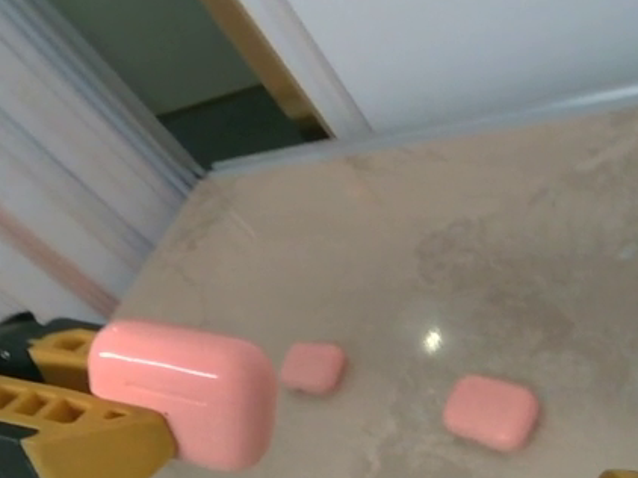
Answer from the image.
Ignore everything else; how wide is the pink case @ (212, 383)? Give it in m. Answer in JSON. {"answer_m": 0.031}
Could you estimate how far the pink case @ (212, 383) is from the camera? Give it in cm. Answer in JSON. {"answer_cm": 16.9}
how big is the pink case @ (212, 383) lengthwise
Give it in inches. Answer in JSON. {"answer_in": 2.3}
